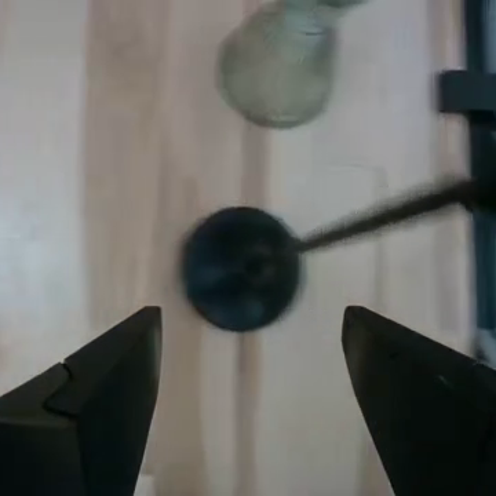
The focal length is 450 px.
> What's the distance from the claw tips to the black holder at 241,269? [centimetres] Tell me briefly.
14.4 cm.
> In which direction and by how much should the end effector translate sideways to align with the olive-green holder at 280,72? [centimetres] Tell me briefly.
Roughly 2.5 cm right.
> Determine the vertical component, in the gripper camera image, of the olive-green holder at 280,72's offset from the gripper's pointing line. [centimetres] Answer in a sentence.
Move 6.5 cm up.
> After going 40 cm forward, am I still short of the olive-green holder at 280,72? True or false?
false
